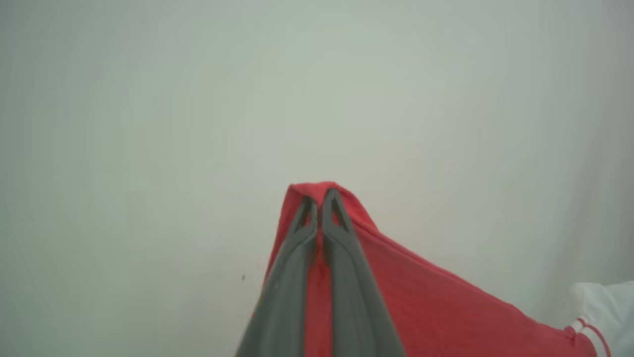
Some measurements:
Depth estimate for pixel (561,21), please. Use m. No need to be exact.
0.50 meters
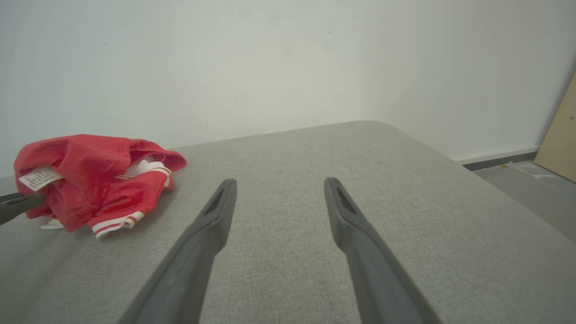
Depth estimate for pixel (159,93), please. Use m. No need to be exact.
0.60 meters
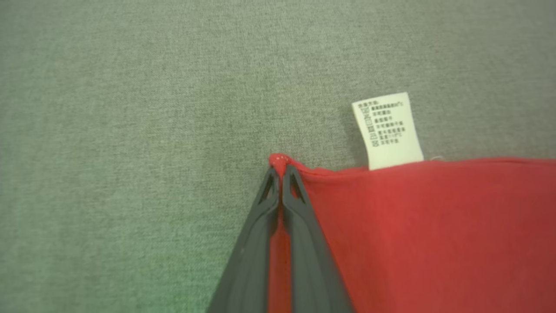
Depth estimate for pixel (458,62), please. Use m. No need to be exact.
0.12 meters
